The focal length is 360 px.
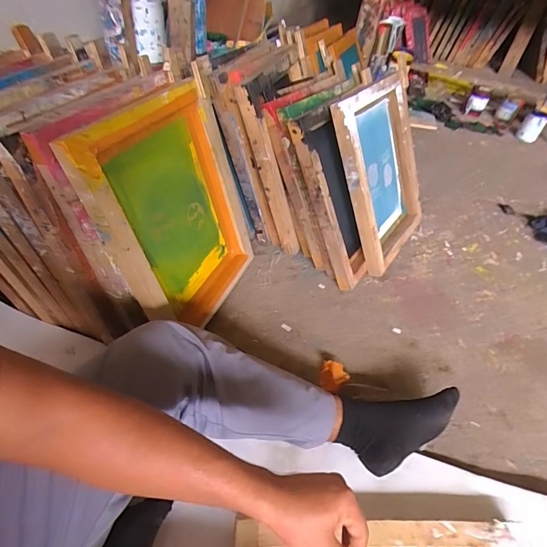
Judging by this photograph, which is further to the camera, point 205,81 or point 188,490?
point 205,81

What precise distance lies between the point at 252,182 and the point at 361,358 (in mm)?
541

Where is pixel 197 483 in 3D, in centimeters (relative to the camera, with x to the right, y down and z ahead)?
(-8.1, 22.3, 38.5)

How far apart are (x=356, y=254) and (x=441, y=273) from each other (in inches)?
10.59

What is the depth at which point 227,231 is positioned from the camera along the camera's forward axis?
94.4 cm

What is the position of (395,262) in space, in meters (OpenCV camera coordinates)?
(0.363, -0.033, 1.080)

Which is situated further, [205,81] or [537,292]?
[537,292]

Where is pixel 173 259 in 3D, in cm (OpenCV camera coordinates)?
(-21.6, -2.9, 78.2)

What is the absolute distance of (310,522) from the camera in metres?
0.39

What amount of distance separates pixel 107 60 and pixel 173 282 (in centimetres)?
46.7

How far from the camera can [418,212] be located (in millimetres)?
1222

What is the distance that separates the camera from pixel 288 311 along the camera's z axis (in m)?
0.92

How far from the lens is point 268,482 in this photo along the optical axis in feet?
1.32

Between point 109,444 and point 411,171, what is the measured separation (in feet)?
3.63

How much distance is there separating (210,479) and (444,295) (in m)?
0.86

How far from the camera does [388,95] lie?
100.2 cm

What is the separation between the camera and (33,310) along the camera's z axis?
0.77m

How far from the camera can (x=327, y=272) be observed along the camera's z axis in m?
1.01

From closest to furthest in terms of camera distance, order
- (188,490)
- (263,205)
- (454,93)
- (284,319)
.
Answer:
(188,490) → (284,319) → (263,205) → (454,93)

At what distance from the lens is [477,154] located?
64.17 inches

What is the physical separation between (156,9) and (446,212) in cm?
106.9

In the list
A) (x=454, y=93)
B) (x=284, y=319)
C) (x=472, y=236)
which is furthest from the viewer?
(x=454, y=93)
